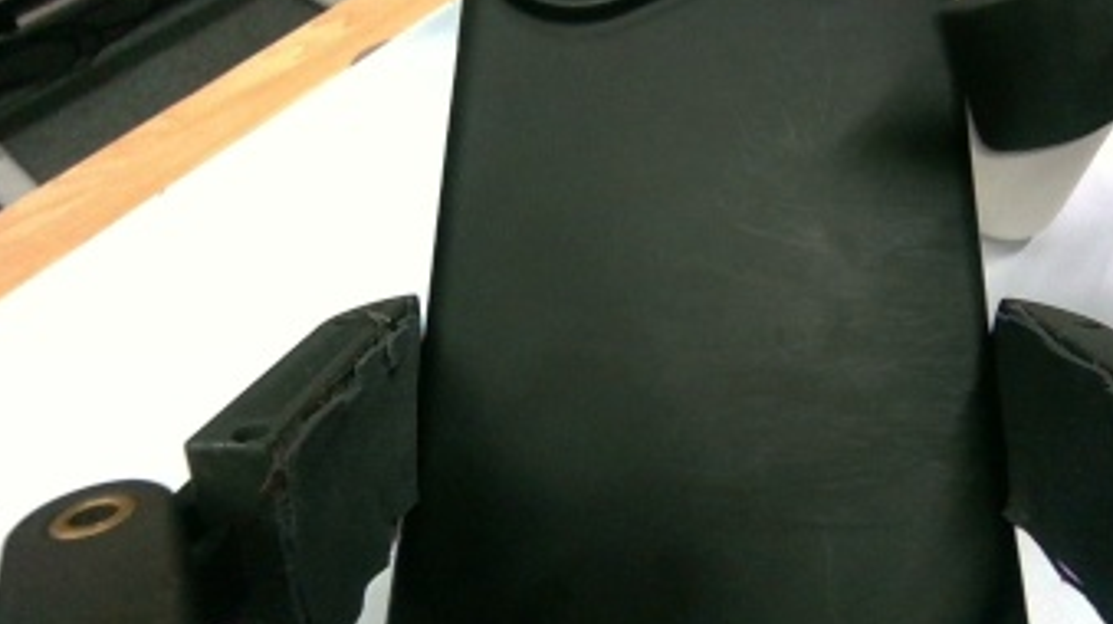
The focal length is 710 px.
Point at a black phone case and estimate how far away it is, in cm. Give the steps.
Location: (707, 533)
Opposite edges: (431, 315), (983, 315)
Size in the image = 983 - 431 = 552 px
Physical size ~ 6.8 cm
Distance from the camera = focal length * physical size / size in the image = 710 * 6.8 / 552 = 8.7 cm
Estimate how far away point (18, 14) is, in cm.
162.2
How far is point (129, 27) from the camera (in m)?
1.67
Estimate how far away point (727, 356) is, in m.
0.09
